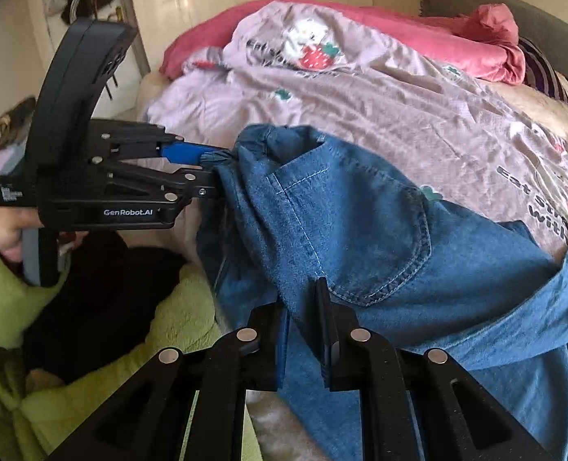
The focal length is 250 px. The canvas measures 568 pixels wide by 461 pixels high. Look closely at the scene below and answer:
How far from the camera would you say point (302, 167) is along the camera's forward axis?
0.465 feet

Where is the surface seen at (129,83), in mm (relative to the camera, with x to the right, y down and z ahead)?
(-1508, -1388, 1763)

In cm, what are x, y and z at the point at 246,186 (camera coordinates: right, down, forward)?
(-2.1, -2.5, 13.9)

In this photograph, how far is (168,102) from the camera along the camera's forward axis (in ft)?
1.240

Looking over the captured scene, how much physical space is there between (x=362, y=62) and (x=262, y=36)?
0.227 metres

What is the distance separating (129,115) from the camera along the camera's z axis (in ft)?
6.072

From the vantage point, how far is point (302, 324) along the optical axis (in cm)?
10.0

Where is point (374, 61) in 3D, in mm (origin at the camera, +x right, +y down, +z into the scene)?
(189, -363, 425)

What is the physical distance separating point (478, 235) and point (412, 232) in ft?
0.174

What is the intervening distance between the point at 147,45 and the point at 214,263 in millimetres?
2099

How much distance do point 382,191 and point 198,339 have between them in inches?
5.76

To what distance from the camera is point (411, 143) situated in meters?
0.261

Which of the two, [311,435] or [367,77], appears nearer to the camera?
[311,435]

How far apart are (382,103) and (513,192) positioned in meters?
0.223

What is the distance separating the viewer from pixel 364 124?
11.61 inches

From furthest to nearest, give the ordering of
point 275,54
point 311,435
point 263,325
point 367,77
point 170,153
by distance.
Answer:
point 275,54 > point 367,77 > point 170,153 > point 311,435 > point 263,325

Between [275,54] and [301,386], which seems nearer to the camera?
[301,386]

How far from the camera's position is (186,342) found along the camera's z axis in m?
0.131

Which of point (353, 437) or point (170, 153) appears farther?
point (170, 153)

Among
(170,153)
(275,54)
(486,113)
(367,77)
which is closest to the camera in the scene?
(170,153)

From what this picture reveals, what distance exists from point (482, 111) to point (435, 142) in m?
0.173

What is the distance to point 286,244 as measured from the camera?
0.118 metres

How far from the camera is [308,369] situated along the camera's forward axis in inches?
5.22
